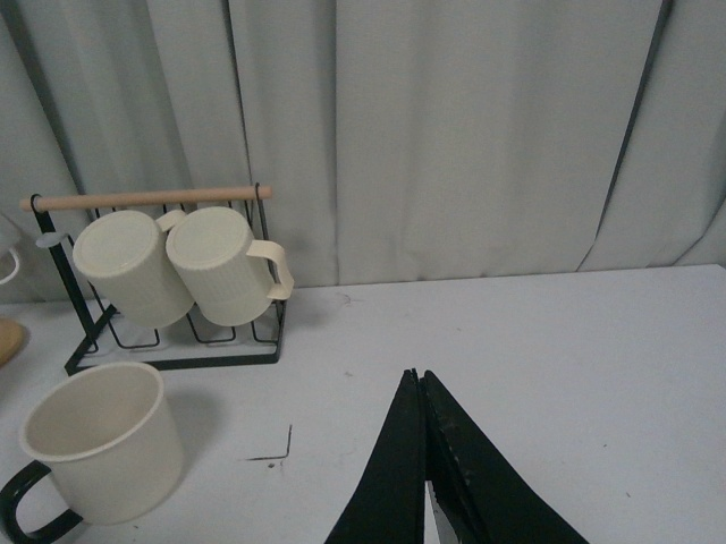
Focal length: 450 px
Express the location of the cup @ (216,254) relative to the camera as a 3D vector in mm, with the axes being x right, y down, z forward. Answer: -125, -20, 383
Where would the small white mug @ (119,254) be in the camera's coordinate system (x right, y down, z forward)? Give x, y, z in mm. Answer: -204, -19, 377
